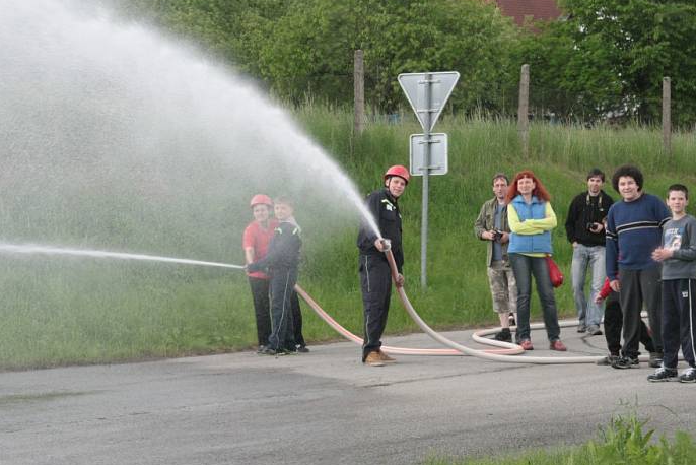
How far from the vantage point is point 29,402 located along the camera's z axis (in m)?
9.27

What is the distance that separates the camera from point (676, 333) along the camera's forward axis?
10.1m

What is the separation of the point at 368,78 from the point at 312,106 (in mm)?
14414

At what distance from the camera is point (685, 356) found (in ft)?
33.0

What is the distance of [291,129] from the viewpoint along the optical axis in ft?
67.1

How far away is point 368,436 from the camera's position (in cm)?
767

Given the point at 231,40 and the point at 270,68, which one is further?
the point at 231,40

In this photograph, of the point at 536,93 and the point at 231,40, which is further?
the point at 231,40

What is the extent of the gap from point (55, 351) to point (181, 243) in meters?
6.05

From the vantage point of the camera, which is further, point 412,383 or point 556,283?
point 556,283

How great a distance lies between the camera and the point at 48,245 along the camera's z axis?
17.4 m

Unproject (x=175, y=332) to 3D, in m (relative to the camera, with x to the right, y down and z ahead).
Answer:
(-1.95, 1.13, 13.48)

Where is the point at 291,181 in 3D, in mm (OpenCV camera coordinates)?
(-946, -861, 20104)

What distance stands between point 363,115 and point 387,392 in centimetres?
1296

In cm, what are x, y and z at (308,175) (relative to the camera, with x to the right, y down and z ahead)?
(-69, -102, 2124)

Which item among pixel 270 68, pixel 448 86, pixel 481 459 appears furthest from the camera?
pixel 270 68

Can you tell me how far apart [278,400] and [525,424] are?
2.14 metres

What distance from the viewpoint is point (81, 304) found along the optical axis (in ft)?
47.6

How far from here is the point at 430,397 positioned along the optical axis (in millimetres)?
9318

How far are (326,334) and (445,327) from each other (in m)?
1.92

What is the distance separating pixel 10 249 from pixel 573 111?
1730 centimetres

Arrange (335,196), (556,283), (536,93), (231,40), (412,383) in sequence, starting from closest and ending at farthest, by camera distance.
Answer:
(412,383)
(556,283)
(335,196)
(536,93)
(231,40)

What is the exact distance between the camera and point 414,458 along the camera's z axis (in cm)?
694
